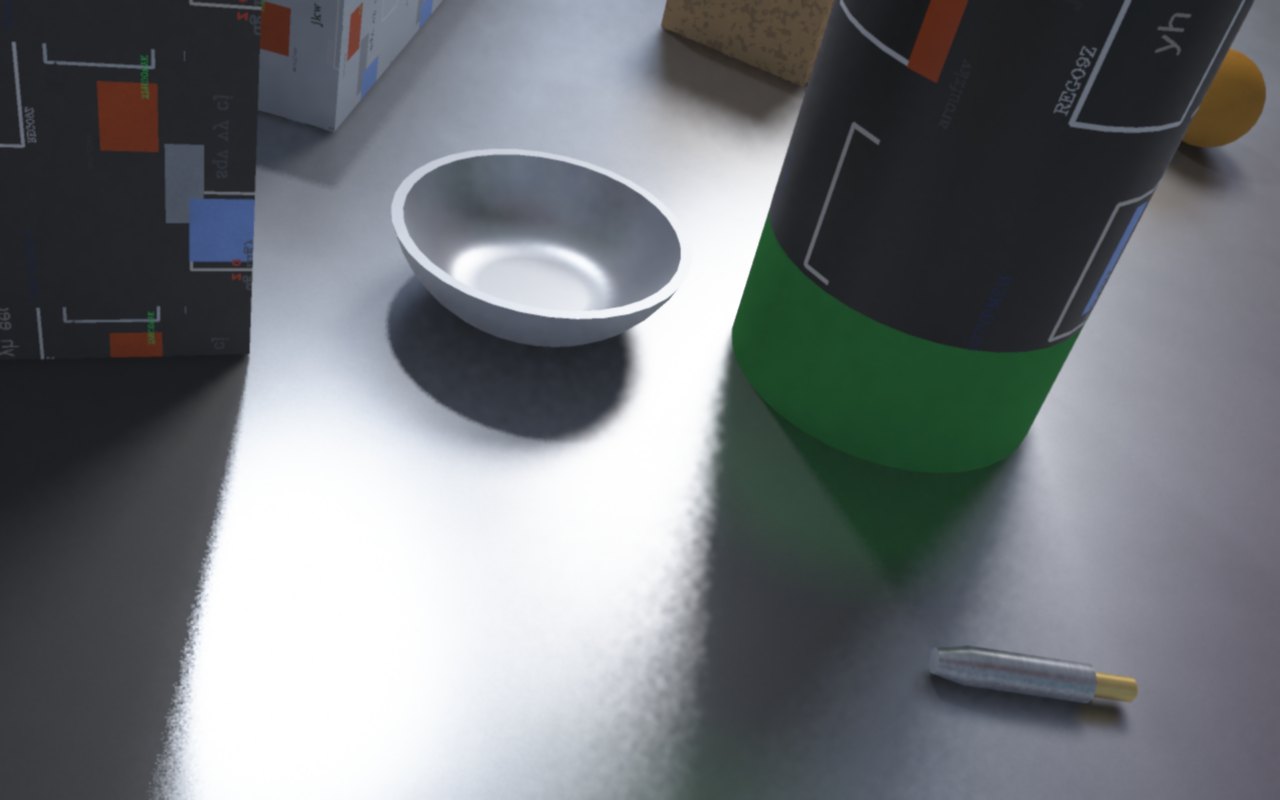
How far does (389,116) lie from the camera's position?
424mm

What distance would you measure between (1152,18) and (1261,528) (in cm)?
15.6

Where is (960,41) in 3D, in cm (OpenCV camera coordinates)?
(6.7, -7.5, 27.4)

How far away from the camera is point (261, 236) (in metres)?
0.36

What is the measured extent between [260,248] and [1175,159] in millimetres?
369

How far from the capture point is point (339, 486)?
11.49 inches

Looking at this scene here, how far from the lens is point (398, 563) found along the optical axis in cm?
27.8

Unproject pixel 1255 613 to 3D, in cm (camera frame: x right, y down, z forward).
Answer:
(15.2, 5.3, 32.5)

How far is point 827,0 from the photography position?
48.6 centimetres

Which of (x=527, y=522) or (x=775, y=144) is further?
(x=775, y=144)

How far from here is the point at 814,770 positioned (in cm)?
26.0

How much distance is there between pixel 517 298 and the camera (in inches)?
13.95

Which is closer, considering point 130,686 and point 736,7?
point 130,686

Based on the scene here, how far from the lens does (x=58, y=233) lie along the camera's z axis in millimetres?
283

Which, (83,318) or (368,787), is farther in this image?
(83,318)

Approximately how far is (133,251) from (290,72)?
126 millimetres

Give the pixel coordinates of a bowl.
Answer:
(539, 245)
